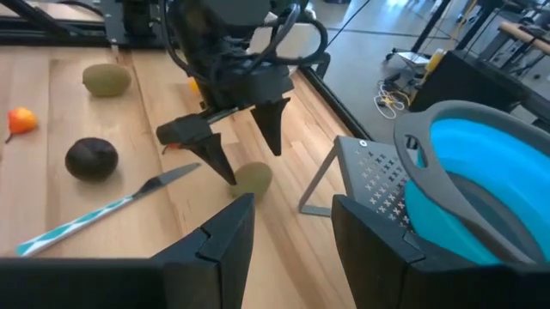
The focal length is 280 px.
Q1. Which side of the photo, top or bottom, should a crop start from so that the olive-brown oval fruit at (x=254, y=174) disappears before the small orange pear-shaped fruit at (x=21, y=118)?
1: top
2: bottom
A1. 2

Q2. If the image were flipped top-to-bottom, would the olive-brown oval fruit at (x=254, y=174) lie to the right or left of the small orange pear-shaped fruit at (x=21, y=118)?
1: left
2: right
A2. 2

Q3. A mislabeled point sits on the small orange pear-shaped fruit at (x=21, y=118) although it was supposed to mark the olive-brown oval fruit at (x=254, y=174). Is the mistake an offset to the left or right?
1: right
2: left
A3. 2

